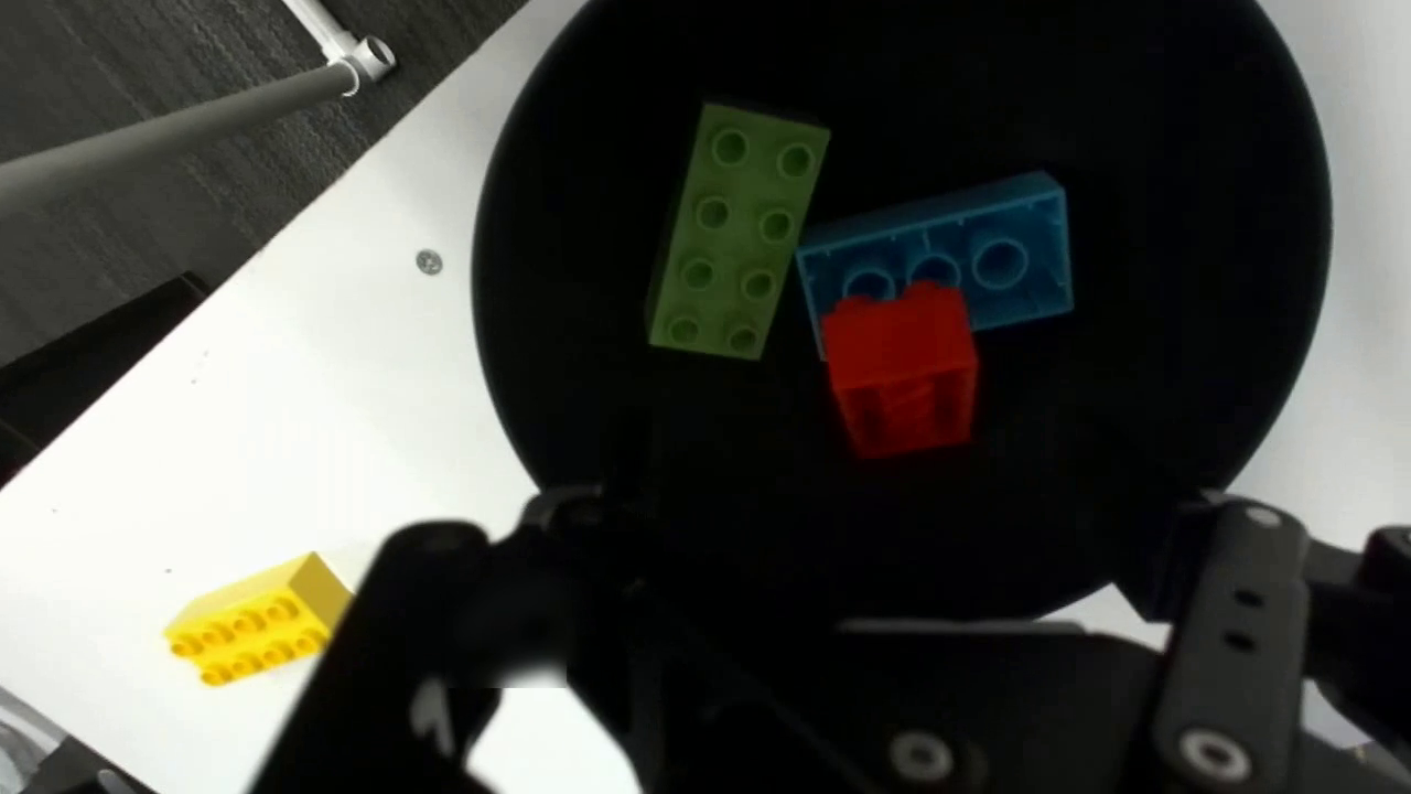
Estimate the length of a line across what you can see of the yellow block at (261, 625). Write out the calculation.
True span ~ 3.4 cm
Endpoints: (244, 580), (277, 664)
Apparent span = sqrt((277 - 244)**2 + (664 - 580)**2) = 90 px
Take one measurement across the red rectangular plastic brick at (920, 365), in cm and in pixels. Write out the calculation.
True span ~ 3.2 cm
Endpoints: (831, 381), (976, 356)
Apparent span = sqrt((976 - 831)**2 + (381 - 356)**2) = 147 px
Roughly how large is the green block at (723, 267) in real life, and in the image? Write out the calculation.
True span ~ 5.8 cm
Endpoints: (700, 352), (767, 116)
Apparent span = sqrt((767 - 700)**2 + (352 - 116)**2) = 245 px
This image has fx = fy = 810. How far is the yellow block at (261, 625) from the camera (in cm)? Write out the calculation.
Distance from the camera = focal length * true span / apparent span = 810 * 3.4 / 90 = 30.6 cm
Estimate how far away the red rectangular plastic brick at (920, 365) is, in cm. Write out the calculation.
Distance from the camera = focal length * true span / apparent span = 810 * 3.2 / 147 = 17.6 cm
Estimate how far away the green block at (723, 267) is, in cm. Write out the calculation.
Distance from the camera = focal length * true span / apparent span = 810 * 5.8 / 245 = 19.2 cm
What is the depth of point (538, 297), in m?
0.184
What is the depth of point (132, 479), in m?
0.294
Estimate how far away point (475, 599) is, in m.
0.104
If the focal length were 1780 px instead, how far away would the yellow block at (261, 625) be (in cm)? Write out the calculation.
Distance from the camera = focal length * true span / apparent span = 1780 * 3.4 / 90 = 67.2 cm
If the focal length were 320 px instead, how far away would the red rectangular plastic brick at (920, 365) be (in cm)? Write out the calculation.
Distance from the camera = focal length * true span / apparent span = 320 * 3.2 / 147 = 7.0 cm
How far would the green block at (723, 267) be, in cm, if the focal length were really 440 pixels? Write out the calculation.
Distance from the camera = focal length * true span / apparent span = 440 * 5.8 / 245 = 10.4 cm
